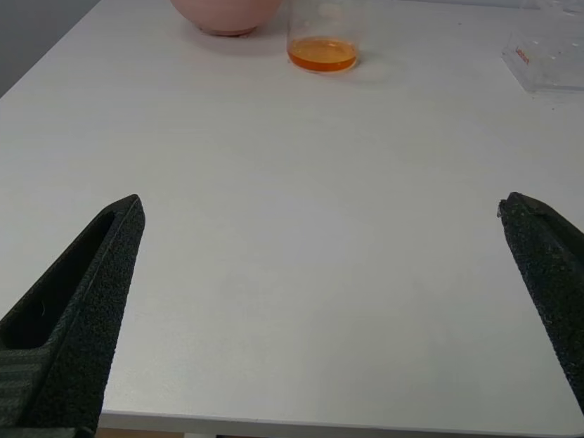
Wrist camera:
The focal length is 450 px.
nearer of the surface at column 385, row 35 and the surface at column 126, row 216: surface at column 126, row 216
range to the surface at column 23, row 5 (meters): 0.66
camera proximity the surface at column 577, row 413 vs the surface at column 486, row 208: surface at column 577, row 413
